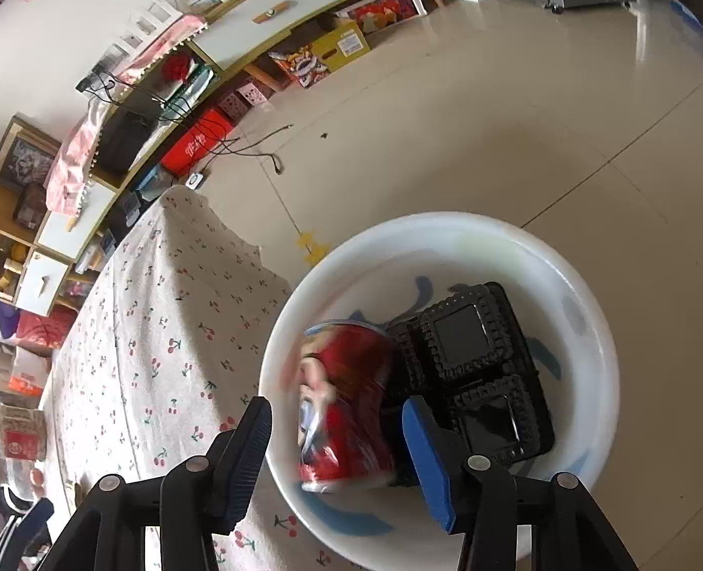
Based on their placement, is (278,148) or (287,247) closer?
(287,247)

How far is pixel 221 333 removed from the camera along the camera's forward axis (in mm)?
232

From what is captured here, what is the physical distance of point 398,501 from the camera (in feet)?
0.516

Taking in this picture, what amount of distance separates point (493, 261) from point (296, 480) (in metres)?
0.164

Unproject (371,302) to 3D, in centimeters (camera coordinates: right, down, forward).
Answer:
(1.4, 1.2, 21.9)

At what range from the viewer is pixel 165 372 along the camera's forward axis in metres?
0.207

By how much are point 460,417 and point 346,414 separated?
0.065 m

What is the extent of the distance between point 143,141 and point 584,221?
4.121 ft

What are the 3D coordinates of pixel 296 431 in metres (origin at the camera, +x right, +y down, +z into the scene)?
(-0.031, 0.082, 0.162)

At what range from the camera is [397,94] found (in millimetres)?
692

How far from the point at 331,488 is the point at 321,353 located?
69 millimetres

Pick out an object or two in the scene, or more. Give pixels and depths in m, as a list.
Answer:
- cartoon can (346, 414): 0.141 m
- white basin (586, 322): 0.116 m
- black trays (479, 368): 0.158 m

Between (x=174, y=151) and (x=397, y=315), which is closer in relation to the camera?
(x=397, y=315)

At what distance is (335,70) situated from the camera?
2.823ft

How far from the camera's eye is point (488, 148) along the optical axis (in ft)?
1.736

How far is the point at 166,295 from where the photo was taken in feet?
0.790

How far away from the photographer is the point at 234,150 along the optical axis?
0.903 meters

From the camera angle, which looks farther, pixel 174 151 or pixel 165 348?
pixel 174 151
